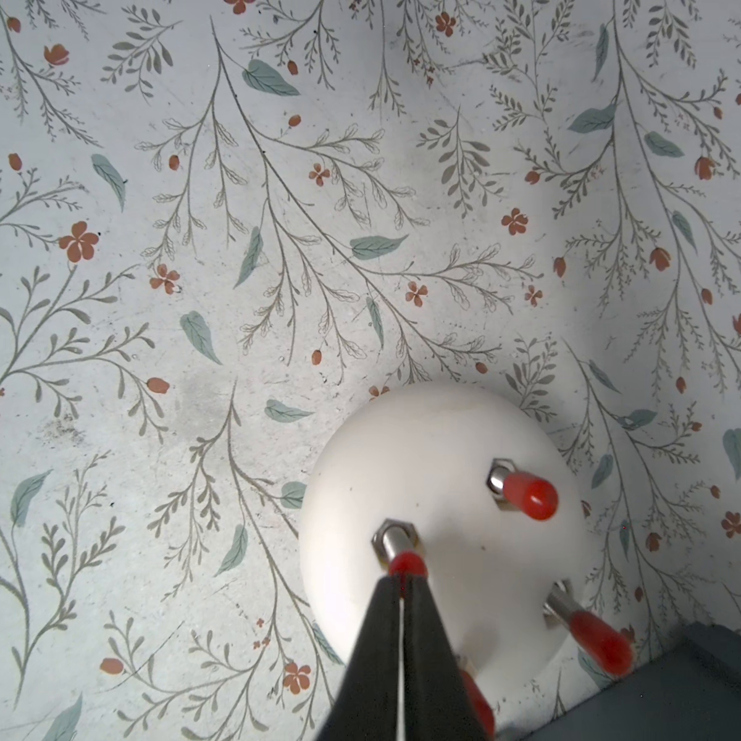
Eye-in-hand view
(1) Q: lateral offset of the white dome at pixel (x=447, y=436) from the end effector's fingertips. No need to be exact.
Solution: 14 mm to the right
(2) How much more must the gripper move forward for its fingers to be level with the white dome at pixel (x=447, y=436)? No need to be exact.
Solution: 60 mm
